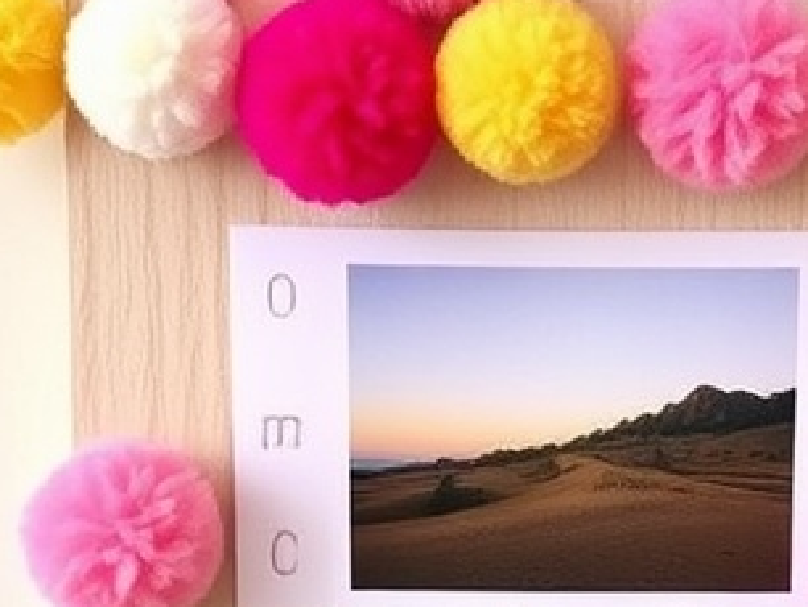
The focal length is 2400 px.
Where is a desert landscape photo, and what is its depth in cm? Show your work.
Location: (600, 442)
Endpoints: (355, 436), (793, 426)
Size in the image = sqrt((793 - 355)**2 + (436 - 426)**2) = 438 px
Real size ~ 8.8 cm
Depth = focal length * real size / size in the image = 2400 * 8.8 / 438 = 48.2 cm
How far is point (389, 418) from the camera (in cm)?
48.0
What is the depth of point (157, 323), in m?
0.477
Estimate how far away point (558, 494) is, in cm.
48.2
